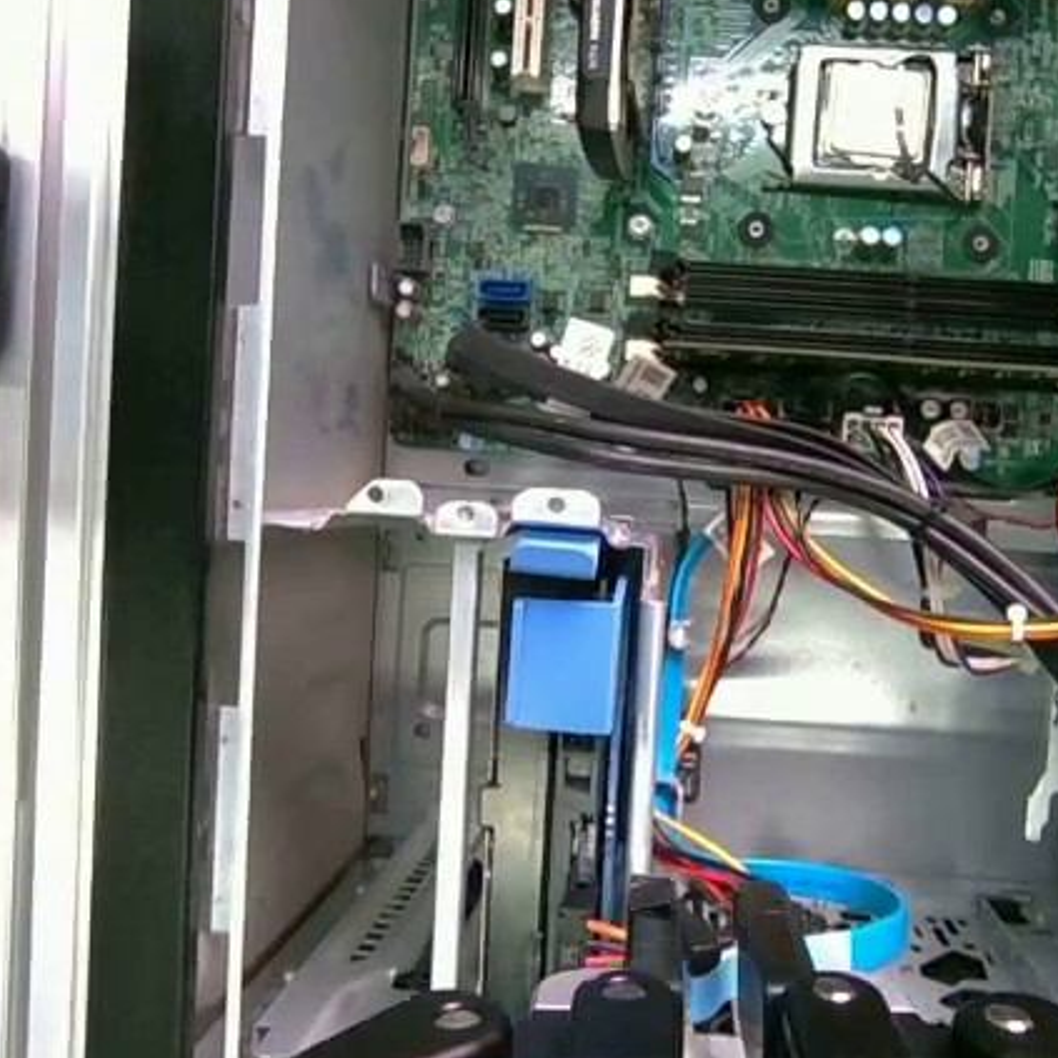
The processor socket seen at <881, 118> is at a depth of thirty-two centimetres.
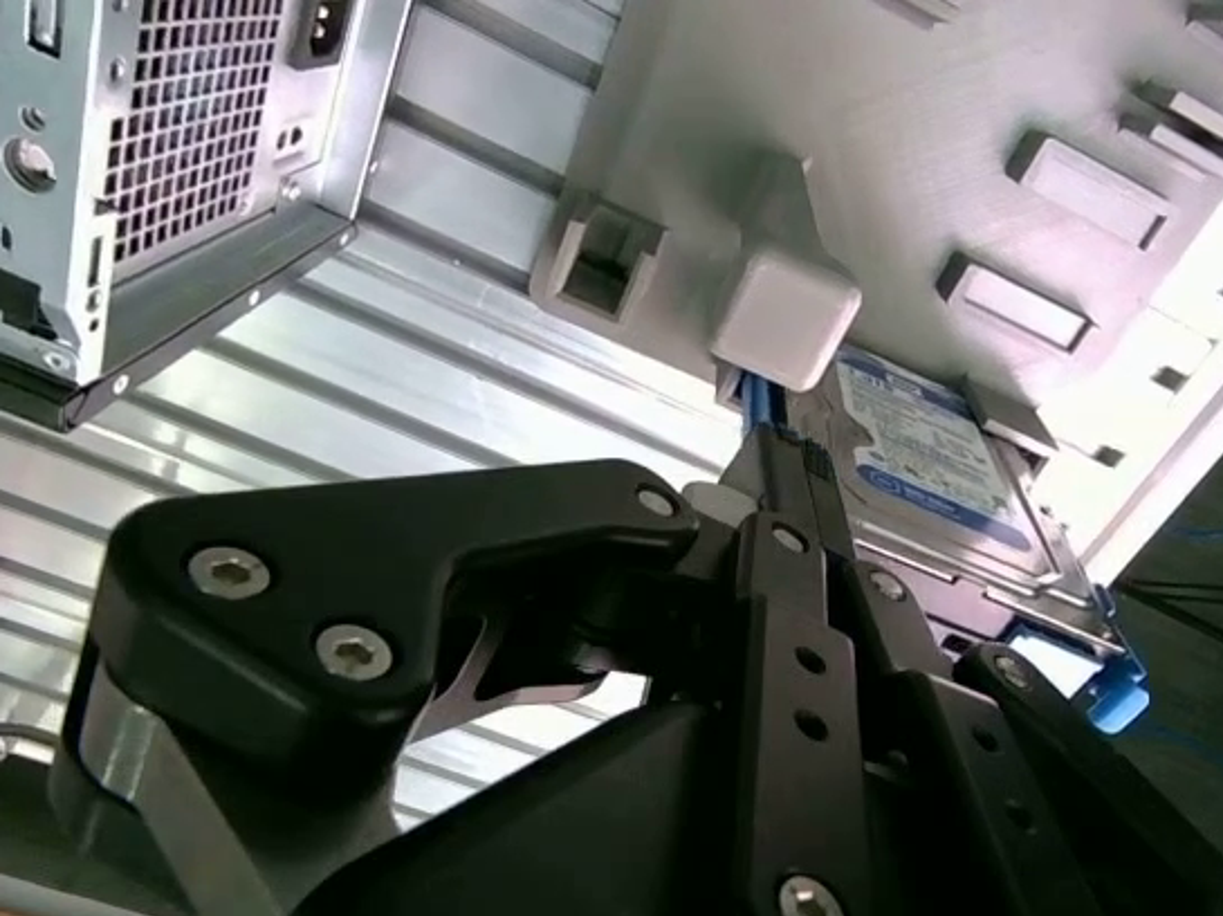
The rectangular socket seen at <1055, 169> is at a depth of thirty centimetres.
